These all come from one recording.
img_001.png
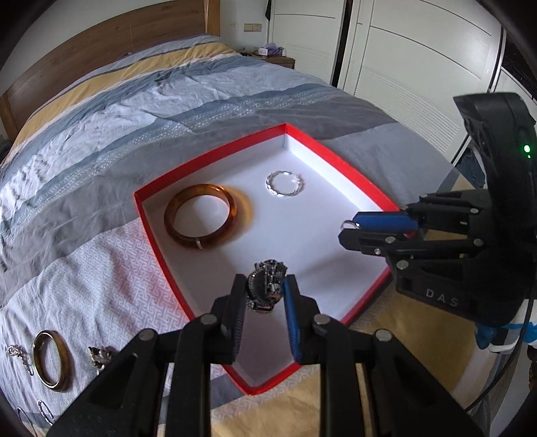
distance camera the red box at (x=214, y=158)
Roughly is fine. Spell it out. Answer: twenty-two centimetres
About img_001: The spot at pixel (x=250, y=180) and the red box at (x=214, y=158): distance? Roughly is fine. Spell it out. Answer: five centimetres
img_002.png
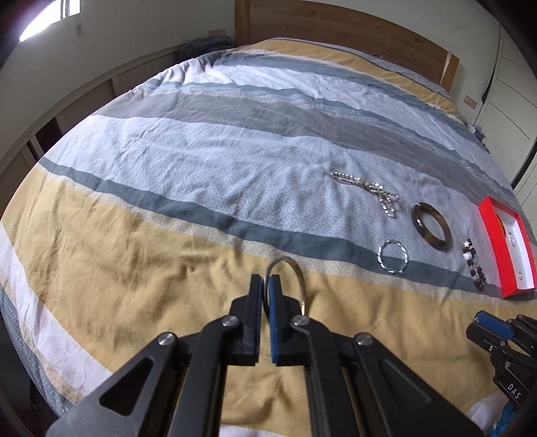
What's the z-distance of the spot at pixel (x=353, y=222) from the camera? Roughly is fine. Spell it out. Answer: twenty-one centimetres
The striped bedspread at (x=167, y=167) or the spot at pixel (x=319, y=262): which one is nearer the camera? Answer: the spot at pixel (x=319, y=262)
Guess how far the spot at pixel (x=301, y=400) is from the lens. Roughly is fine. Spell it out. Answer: twelve centimetres
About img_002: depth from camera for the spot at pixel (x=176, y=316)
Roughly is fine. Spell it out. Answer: fifteen centimetres
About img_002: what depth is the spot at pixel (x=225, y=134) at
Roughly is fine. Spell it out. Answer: thirty centimetres
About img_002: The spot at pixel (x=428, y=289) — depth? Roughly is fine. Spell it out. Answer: seventeen centimetres
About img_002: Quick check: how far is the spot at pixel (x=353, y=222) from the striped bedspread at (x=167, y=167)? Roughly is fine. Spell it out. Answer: twenty-four centimetres
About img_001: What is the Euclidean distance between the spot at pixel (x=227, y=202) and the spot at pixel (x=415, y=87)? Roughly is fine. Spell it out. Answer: one hundred nineteen centimetres
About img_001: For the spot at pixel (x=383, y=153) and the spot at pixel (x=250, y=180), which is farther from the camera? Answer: the spot at pixel (x=383, y=153)
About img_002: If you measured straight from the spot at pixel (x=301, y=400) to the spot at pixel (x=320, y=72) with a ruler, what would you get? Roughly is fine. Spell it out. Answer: ninety-nine centimetres
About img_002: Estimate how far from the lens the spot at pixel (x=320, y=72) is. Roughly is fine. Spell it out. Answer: sixty-eight centimetres
